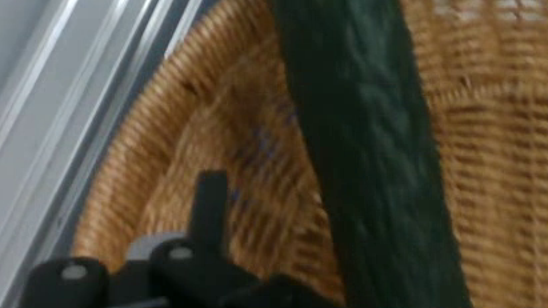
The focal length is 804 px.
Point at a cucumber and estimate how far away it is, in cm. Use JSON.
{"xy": [358, 66], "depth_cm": 21.2}
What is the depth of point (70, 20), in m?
0.401
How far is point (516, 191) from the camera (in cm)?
28.9
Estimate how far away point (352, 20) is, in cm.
21.1
